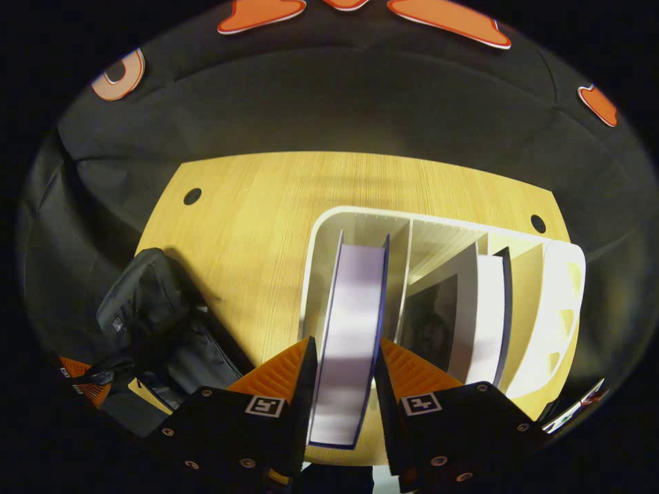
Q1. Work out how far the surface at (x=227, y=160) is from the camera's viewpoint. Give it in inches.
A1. I'd estimate 19.9in.

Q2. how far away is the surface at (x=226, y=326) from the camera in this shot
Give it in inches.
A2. It's roughly 13.0in from the lens.

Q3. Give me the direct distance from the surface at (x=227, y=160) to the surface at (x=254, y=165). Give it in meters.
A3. About 0.100m, straight-line.

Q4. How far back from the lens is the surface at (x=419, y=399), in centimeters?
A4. I'd estimate 6.0cm.

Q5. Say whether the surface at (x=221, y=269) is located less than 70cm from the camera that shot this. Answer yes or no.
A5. yes

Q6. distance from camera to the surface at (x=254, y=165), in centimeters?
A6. Around 48.1cm.

